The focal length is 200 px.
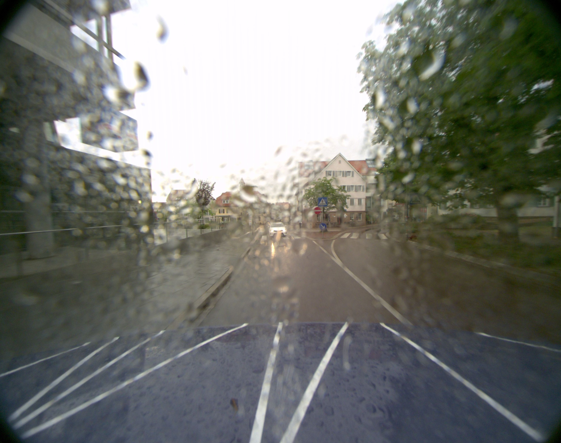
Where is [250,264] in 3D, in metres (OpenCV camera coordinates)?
(-1.30, 1.68, 8.10)

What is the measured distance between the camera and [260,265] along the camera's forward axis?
25.5ft

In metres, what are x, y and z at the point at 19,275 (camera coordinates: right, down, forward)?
(-6.12, 1.21, 4.60)

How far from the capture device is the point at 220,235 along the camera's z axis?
14910mm

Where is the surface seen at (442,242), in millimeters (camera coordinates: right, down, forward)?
(8186, 941, 10045)

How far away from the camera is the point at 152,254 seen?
755 cm

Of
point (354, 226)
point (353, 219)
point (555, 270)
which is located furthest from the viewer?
point (353, 219)

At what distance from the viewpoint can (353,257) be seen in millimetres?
8443

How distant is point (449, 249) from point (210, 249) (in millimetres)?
11639

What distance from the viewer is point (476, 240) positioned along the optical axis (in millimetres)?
9841

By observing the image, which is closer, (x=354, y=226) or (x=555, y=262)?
(x=555, y=262)

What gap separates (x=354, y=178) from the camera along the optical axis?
1442 inches

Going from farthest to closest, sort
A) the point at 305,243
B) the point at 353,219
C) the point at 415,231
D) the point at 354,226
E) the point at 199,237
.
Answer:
the point at 353,219 > the point at 354,226 > the point at 415,231 > the point at 305,243 > the point at 199,237

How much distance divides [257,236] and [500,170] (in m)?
19.0

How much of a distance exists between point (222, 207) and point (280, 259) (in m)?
65.0

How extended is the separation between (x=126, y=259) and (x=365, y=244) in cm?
1208

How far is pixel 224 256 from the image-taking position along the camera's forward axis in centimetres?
911

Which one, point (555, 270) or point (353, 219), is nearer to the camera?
point (555, 270)

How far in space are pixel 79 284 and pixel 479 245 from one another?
550 inches

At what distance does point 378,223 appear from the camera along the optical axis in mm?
38251

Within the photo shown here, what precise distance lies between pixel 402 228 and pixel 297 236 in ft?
32.1

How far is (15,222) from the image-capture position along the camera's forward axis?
21.2 feet

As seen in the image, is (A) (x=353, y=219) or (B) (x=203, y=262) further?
(A) (x=353, y=219)
